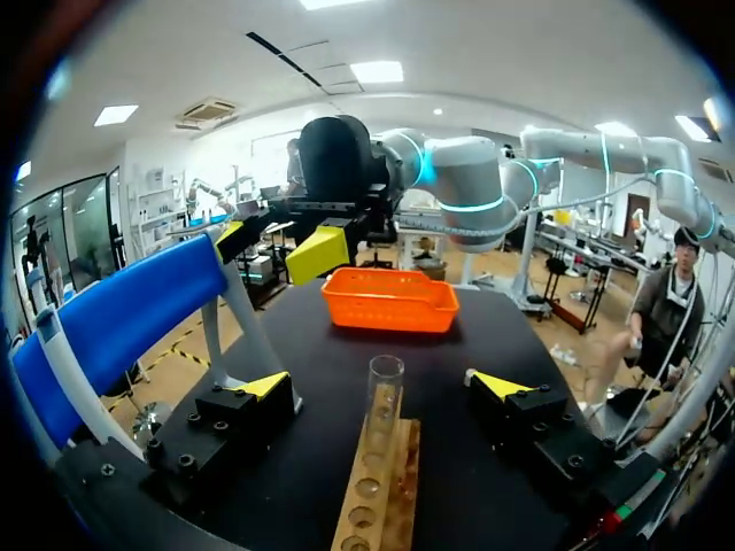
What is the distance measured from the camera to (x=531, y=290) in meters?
2.246

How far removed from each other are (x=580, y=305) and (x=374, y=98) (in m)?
4.150

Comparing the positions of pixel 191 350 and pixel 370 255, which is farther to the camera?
pixel 370 255

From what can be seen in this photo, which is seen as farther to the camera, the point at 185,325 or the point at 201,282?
the point at 185,325

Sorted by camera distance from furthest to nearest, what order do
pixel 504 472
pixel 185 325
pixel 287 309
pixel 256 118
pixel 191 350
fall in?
pixel 256 118 > pixel 185 325 > pixel 191 350 > pixel 287 309 > pixel 504 472

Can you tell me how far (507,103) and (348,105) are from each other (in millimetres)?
2613

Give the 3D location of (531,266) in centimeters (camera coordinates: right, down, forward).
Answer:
(255.4, -34.6, 353.2)

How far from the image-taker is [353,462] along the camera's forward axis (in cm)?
25.2

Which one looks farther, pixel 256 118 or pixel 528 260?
pixel 256 118

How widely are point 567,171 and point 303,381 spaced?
6.695 meters

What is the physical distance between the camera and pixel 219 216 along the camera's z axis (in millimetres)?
2601

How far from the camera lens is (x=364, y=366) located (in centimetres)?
42.6

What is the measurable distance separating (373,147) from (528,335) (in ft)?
1.731

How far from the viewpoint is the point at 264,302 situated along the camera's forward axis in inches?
87.21

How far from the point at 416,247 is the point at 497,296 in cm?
321.1

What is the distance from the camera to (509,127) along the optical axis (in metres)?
3.596

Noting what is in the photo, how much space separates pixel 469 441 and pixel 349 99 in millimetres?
4235

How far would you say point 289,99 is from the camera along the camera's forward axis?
2.880 m

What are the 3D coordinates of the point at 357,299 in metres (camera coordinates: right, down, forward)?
(-0.044, 0.024, 0.497)

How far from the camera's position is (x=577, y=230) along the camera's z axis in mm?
3107

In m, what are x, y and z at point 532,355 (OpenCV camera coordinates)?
(0.330, 0.147, 0.438)

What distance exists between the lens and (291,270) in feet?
0.446

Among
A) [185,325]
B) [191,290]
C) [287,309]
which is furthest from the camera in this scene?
[185,325]
